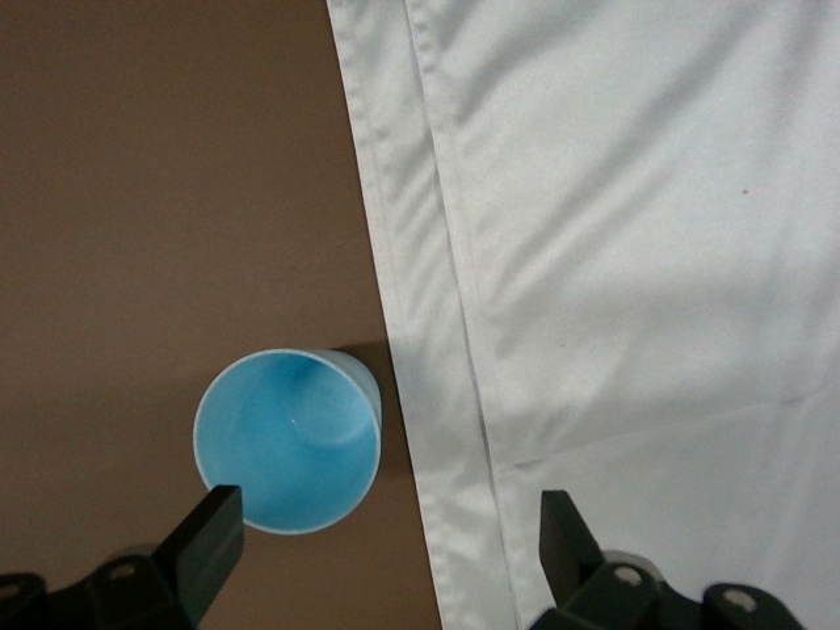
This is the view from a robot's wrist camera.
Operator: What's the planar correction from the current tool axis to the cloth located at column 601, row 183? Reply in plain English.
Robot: You'd move 10.6 cm right and 12.6 cm up.
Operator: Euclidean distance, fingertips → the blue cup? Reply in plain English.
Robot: Looks like 13.2 cm.
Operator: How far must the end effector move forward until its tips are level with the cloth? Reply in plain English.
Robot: Approx. 12.0 cm.
